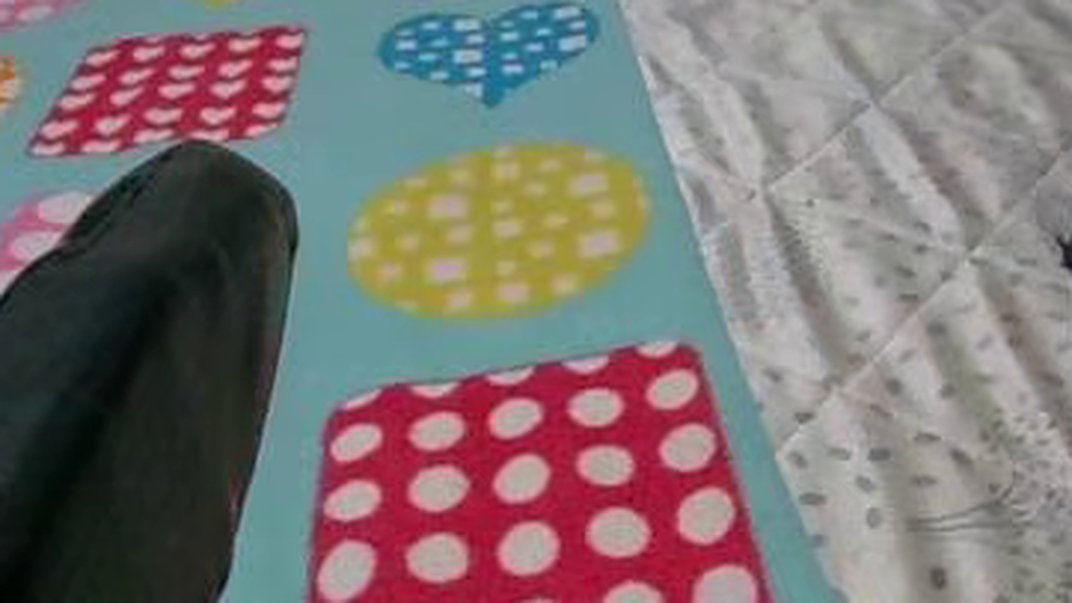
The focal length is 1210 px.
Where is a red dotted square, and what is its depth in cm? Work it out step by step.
Location: (536, 548)
Edges: (313, 575), (744, 507)
Size in pixels = √((744 − 313)² + (575 − 507)²) = 436 px
True size ≈ 13.3 cm
Depth = focal length × true size ÷ size in pixels = 1210 × 13.3 ÷ 436 = 36.9 cm
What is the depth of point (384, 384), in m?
0.441
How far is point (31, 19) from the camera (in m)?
0.764
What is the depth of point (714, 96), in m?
0.616
